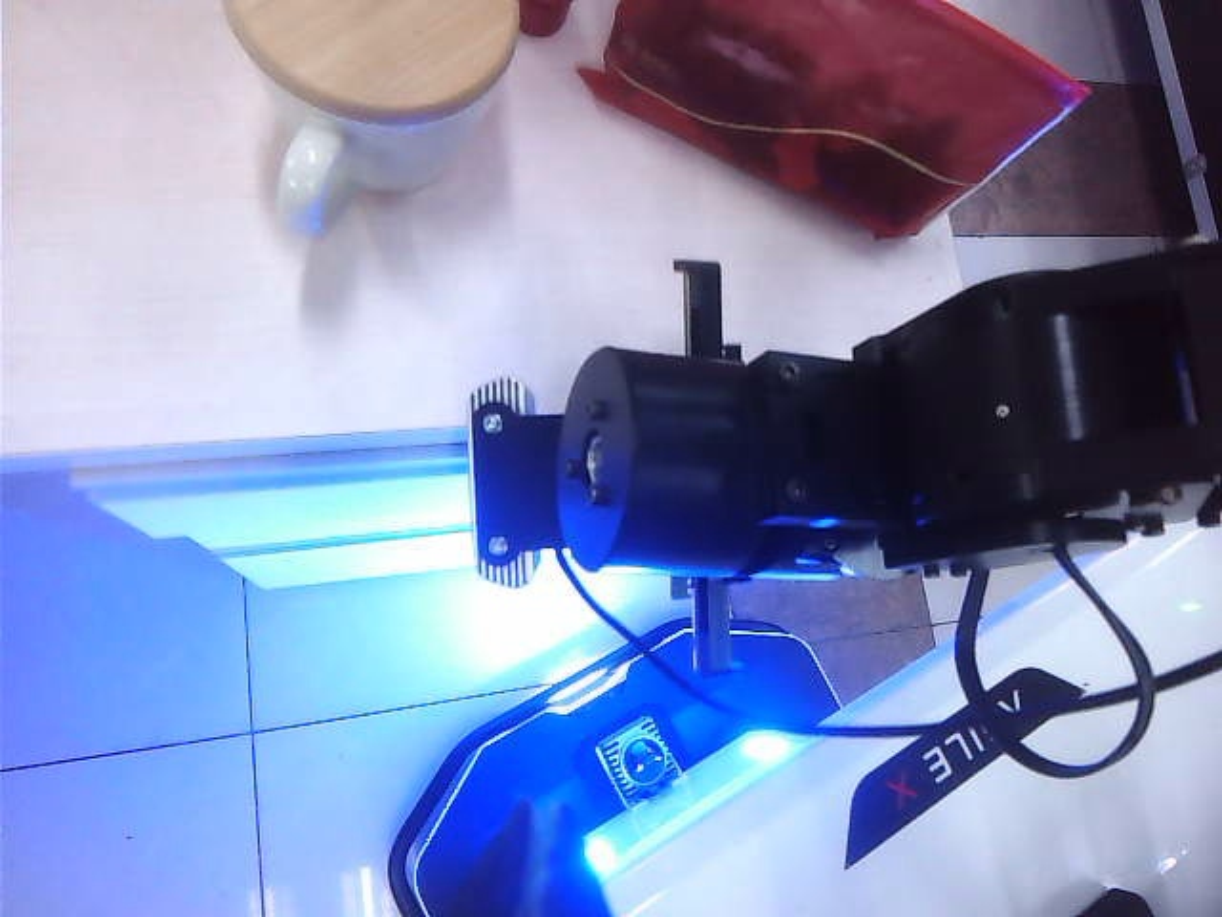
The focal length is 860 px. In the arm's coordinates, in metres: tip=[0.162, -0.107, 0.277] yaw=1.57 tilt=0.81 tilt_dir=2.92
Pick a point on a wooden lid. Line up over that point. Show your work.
Wooden lid: at (363, 58)
Going straight down, the gripper lands at: (417, 713)
Gap right in the image ≈ -0.050 m
Gap up in the image ≈ 0.228 m
Image right, in the arm's axes = (cos(yaw), sin(yaw)) = (cos(1.57), sin(1.57)) = (0.001, 1.000)
Image up, in the arm's axes = (-sin(yaw), cos(yaw)) = (-1.000, 0.001)
Move = gap right · image right + gap up · image up = -0.050 · (0.001, 1.000) + 0.228 · (-1.000, 0.001) = (-0.228, -0.050) m
Target = tip + move = (0.162, -0.107) + (-0.228, -0.050) = (-0.066, -0.157) m
Length of the move = √((-0.228)² + (-0.050)²) = 0.233 m
Lined up to begin with (within 0.02 m)? 0.233 ≥ 0.02, so no
